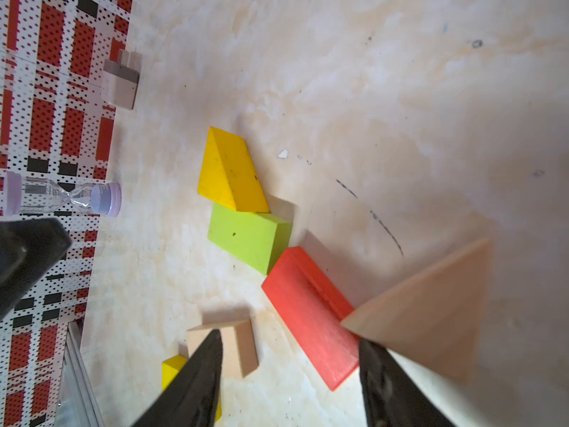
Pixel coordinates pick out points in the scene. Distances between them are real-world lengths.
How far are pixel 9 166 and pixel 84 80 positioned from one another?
155mm

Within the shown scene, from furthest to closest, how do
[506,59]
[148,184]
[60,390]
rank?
[60,390], [148,184], [506,59]

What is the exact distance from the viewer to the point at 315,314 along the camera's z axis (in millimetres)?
116

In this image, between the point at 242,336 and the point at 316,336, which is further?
the point at 242,336

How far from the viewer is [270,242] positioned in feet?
0.446

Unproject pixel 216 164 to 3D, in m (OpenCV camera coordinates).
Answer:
(-0.041, -0.028, 0.145)

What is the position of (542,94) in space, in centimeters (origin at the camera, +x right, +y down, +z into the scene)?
(8.9, -3.8, 8.2)

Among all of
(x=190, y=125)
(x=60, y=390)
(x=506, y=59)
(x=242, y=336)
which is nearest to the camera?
(x=506, y=59)

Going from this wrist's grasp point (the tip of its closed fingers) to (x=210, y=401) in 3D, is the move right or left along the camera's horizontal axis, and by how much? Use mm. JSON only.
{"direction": "left", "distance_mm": 27}

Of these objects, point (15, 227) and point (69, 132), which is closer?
point (15, 227)

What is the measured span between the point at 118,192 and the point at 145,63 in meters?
0.154

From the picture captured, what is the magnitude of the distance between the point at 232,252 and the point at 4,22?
422mm

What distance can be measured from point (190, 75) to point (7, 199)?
0.221 metres

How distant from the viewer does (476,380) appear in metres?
0.091

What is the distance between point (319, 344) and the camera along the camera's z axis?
0.375ft

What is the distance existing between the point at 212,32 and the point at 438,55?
0.599 ft

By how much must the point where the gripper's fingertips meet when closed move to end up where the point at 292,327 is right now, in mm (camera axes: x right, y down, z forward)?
(3, 6, 29)

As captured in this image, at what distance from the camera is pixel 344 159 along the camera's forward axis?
0.126m

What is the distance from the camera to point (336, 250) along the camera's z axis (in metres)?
0.127

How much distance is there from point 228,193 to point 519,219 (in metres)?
0.127

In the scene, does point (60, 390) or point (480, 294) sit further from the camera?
point (60, 390)

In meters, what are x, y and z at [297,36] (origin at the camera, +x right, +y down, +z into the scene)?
(0.008, -0.102, 0.147)

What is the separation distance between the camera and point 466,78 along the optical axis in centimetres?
9.5

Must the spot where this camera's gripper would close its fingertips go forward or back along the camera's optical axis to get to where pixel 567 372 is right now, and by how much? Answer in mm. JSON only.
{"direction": "back", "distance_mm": 19}

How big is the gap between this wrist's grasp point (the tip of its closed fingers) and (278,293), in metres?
0.036

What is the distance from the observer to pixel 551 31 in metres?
0.081

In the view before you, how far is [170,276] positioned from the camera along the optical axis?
0.233m
